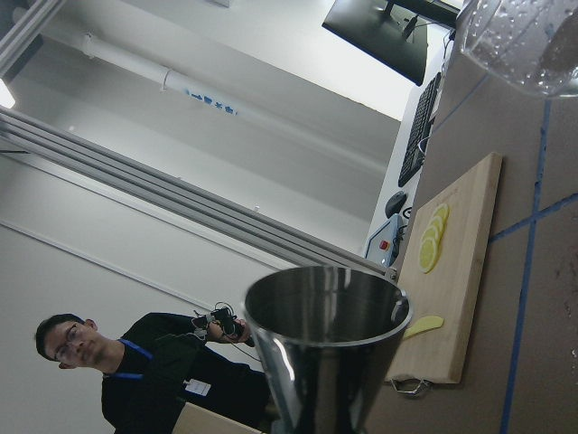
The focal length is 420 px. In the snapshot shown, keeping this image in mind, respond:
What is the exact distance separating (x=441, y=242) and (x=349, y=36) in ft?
2.31

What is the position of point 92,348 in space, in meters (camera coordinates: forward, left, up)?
(1.719, 0.807, -0.529)

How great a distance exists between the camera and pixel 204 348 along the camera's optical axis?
1805mm

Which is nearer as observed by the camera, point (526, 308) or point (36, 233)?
point (526, 308)

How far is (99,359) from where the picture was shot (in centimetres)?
172.0

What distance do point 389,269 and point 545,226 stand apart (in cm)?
39.1

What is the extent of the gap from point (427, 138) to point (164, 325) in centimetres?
129.9

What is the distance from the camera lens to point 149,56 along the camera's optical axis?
282.3 cm

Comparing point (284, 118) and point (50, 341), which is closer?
point (50, 341)

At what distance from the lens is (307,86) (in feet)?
8.56

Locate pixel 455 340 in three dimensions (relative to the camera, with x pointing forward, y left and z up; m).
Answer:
(0.510, -0.202, -0.147)

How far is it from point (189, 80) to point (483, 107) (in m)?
2.35

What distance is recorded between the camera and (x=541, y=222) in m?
0.47

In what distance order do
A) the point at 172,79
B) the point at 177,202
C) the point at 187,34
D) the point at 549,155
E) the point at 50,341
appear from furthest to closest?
the point at 172,79 > the point at 187,34 > the point at 50,341 > the point at 177,202 > the point at 549,155

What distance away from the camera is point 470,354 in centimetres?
49.9

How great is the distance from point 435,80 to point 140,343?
1.56 meters

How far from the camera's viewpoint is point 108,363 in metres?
1.73

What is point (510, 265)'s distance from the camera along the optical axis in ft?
1.62

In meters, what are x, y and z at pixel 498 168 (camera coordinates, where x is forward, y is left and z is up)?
(0.605, -0.302, 0.073)

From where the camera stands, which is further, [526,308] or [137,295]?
[137,295]

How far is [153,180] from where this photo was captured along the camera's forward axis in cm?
80.6

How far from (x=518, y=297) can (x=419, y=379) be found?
18.1cm

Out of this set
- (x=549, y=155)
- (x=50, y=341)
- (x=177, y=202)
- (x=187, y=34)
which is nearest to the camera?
(x=549, y=155)
